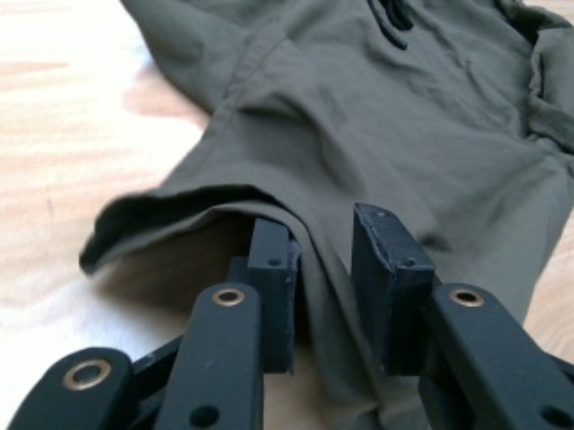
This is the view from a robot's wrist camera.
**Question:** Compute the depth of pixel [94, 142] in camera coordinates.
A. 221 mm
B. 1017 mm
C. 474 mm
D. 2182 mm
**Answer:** A. 221 mm

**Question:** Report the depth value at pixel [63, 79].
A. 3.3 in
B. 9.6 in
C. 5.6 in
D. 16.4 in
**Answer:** B. 9.6 in

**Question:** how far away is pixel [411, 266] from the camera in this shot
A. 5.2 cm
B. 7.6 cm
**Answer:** B. 7.6 cm

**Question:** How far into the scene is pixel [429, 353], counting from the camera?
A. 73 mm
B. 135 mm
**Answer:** A. 73 mm

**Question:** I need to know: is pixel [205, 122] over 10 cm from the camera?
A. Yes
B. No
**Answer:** A. Yes

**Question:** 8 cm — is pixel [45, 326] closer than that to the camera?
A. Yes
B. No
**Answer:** B. No

